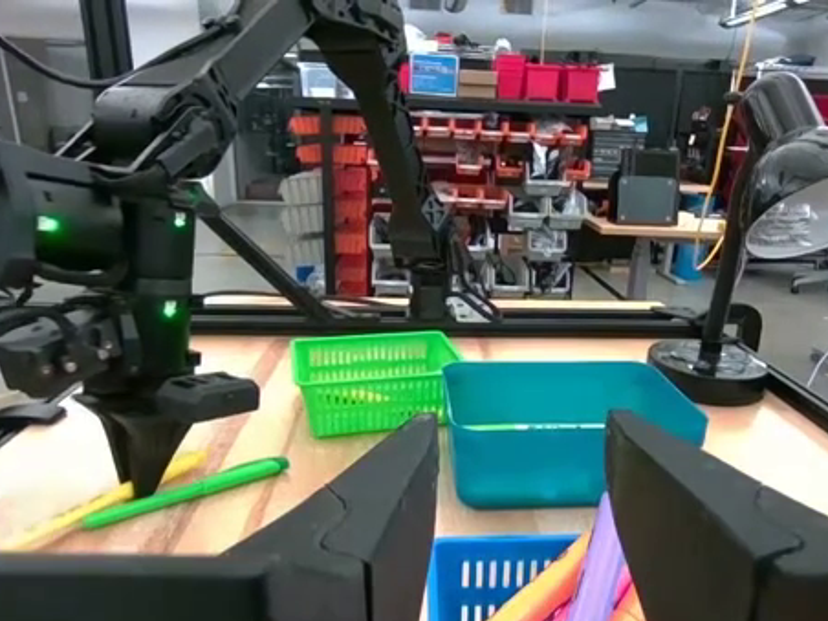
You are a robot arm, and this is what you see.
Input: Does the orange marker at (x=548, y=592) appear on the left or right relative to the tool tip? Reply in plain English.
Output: In this image, the orange marker at (x=548, y=592) sits on the gripper's right.
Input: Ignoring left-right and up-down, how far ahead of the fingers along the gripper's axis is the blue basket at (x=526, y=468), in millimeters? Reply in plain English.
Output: Looking down the gripper's axis, the fingertips are behind the blue basket at (x=526, y=468) by 251 millimeters.
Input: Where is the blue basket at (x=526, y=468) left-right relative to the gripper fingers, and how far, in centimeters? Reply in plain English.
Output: The side offset from the fingertips to the blue basket at (x=526, y=468) works out to 3.5 centimeters to the right.
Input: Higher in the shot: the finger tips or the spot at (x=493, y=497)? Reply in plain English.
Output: In the shot, the finger tips appear higher than the spot at (x=493, y=497).
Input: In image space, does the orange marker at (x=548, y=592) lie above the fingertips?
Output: No.
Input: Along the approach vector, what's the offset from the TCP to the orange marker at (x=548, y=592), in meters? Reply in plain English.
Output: Projected onto the approach axis, the distance from the fingertips to the orange marker at (x=548, y=592) comes to 0.118 meters.
